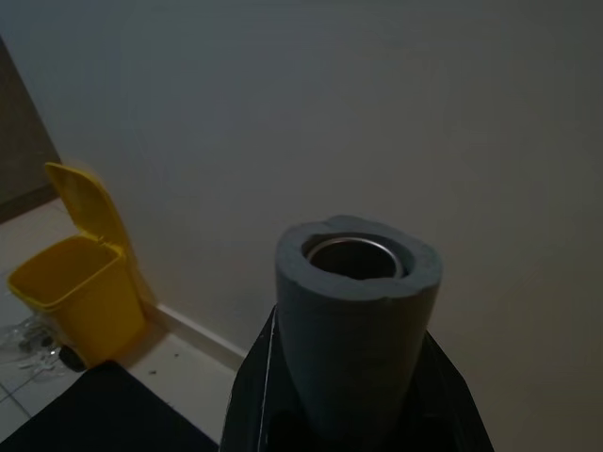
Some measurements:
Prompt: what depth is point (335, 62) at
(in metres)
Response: 0.410 metres.

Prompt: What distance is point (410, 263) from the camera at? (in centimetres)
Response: 6.9 centimetres.

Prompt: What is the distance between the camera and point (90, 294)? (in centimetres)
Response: 94.0 centimetres.

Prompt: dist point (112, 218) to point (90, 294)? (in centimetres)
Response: 19.4 centimetres.

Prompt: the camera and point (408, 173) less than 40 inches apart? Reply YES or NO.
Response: YES.

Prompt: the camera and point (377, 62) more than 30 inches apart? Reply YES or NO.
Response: NO.

